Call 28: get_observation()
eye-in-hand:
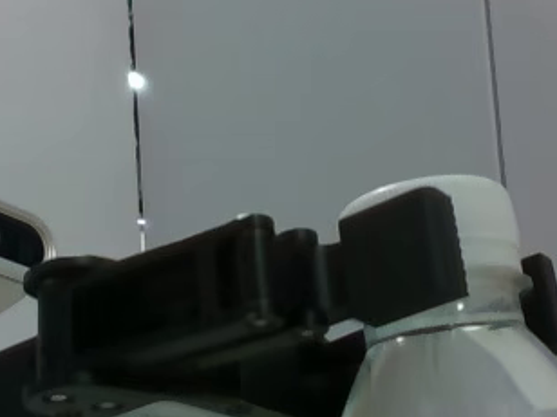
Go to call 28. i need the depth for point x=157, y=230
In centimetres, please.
92.3cm
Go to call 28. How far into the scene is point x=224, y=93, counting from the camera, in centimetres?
85.7cm
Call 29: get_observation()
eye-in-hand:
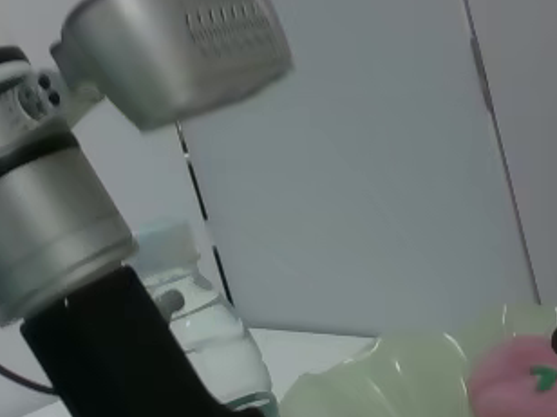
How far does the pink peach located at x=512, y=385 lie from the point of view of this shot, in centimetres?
56.0cm
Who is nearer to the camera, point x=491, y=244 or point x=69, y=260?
Point x=69, y=260
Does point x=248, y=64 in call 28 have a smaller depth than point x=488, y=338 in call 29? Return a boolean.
False
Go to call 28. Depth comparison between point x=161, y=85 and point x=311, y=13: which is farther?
Point x=161, y=85
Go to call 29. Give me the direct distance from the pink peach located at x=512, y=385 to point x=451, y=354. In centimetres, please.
7.6cm
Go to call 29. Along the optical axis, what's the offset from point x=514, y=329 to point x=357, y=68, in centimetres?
17.5cm
